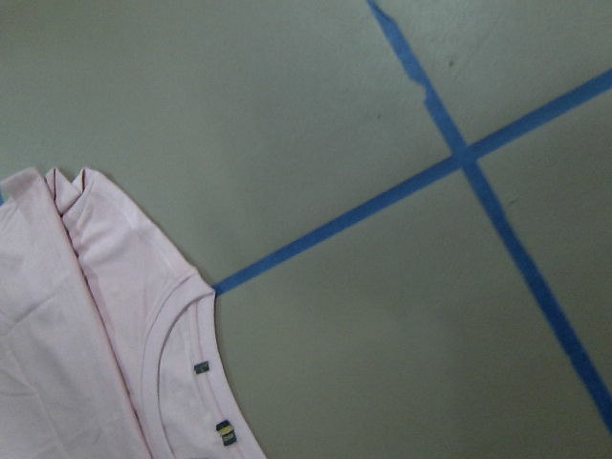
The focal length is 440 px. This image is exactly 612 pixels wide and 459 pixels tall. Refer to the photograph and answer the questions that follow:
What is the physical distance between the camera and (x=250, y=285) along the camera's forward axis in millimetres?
329

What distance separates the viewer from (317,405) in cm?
30.4

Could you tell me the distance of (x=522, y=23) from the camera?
0.870 ft

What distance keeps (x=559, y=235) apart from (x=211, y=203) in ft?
0.78

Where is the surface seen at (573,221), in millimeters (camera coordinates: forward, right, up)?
(251, 151, 4)

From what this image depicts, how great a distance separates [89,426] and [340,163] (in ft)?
1.03

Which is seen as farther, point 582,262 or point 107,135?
point 107,135

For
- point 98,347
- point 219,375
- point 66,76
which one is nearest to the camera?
point 219,375

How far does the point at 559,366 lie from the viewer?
9.88 inches

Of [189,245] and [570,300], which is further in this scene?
[189,245]

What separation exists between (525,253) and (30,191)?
429mm

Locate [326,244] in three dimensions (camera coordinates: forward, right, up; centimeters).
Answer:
(30.7, 1.3, -1.1)

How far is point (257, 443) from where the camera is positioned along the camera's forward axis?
32.1 cm

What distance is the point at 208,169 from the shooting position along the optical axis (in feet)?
1.14

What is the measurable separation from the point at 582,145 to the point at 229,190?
233mm

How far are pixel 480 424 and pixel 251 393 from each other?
0.16 metres

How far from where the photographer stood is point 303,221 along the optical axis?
0.32m

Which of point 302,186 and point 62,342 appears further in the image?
point 62,342

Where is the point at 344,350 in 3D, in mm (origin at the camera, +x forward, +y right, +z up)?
(299, 25, -83)

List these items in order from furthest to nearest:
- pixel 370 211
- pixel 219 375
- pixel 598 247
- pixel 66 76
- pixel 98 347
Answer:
1. pixel 66 76
2. pixel 98 347
3. pixel 219 375
4. pixel 370 211
5. pixel 598 247

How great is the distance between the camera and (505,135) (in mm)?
266

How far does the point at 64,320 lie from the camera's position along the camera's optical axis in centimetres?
39.9

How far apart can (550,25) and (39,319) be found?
469 millimetres
